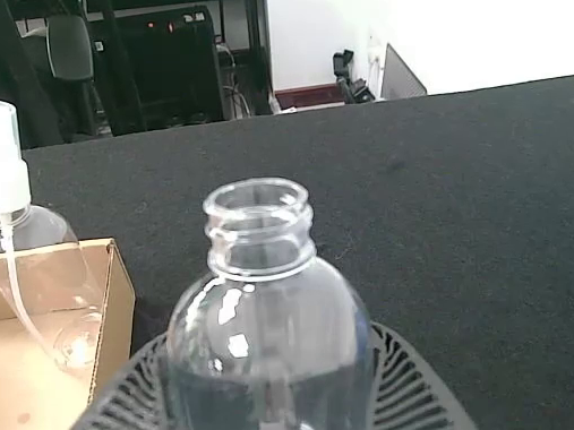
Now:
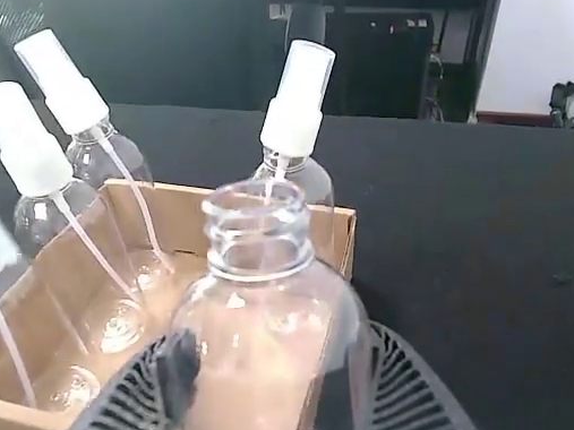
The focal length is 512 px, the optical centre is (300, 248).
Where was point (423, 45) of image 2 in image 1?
[207, 38]
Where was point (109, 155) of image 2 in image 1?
out of view
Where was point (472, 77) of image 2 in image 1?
[262, 60]
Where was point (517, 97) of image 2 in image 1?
[307, 72]
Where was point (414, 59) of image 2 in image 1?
[202, 53]
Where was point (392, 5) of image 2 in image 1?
[164, 2]
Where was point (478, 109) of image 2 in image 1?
[275, 89]
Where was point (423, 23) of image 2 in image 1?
[201, 16]
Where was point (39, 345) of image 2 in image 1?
out of view
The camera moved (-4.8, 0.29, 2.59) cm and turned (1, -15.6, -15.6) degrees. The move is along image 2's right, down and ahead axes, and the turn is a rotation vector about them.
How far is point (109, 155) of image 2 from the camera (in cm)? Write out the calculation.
In image 1: out of view, so can't triangulate
Estimated depth ~ 25.1 cm
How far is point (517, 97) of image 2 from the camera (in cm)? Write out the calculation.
In image 1: (307, 72)
Lens distortion: small
With the camera's turn undone = (307, 72) rotated by (-1, 15.6, 15.6) degrees = (498, 101)
Parallax in x = 498 - 517 = -19 px
Pixels from centre = 498 - 300 = 198 px
Depth = (focal length * move right - pixels from centre * move ahead) / parallax = (512 * (-4.8) - 198 * 2.59) / (-19) = (-2457.6 - 512.82) / (-19) = -2970.42 / (-19) = 156.3 cm
